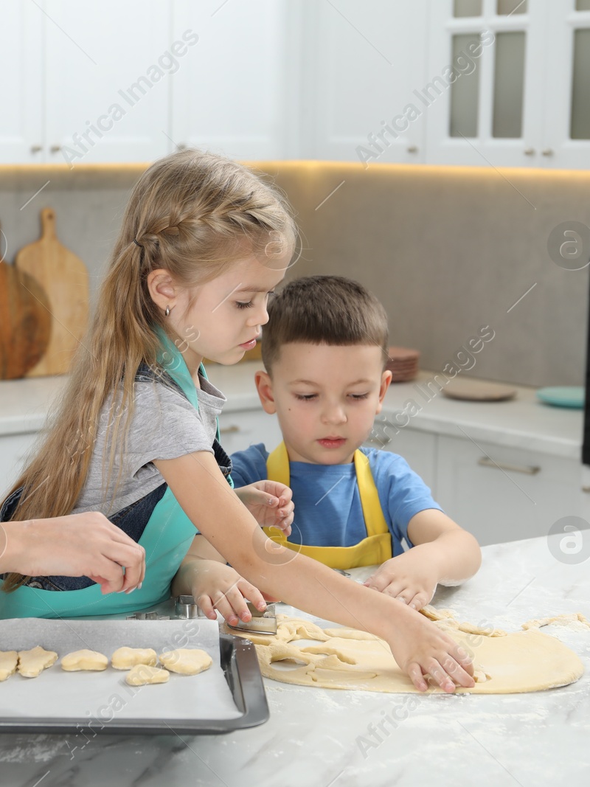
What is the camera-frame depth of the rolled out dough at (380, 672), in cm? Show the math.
Edges: (258, 653), (579, 657)
Physical size parallel to the image plane ≈ 31.5 cm
Size in the image = √((579 − 258)² + (657 − 653)²) = 321 px
Focal length ≈ 1120 px
Depth = focal length × physical size / size in the image = 1120 × 31.5 / 321 = 109.9 cm
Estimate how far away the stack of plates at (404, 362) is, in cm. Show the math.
Edges: (402, 347), (402, 382)
Physical size parallel to the image plane ≈ 10.2 cm
Size in the image = 382 − 347 = 35 px
Depth = focal length × physical size / size in the image = 1120 × 10.2 / 35 = 326.4 cm
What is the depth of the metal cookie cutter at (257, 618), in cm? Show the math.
Edges: (228, 625), (276, 631)
Physical size parallel to the image plane ≈ 5.1 cm
Size in the image = √((276 − 228)² + (631 − 625)²) = 48 px
Depth = focal length × physical size / size in the image = 1120 × 5.1 / 48 = 119.0 cm
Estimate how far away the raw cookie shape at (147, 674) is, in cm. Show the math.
Edges: (125, 677), (169, 672)
Physical size parallel to the image plane ≈ 3.8 cm
Size in the image = √((169 − 125)² + (677 − 672)²) = 44 px
Depth = focal length × physical size / size in the image = 1120 × 3.8 / 44 = 96.7 cm
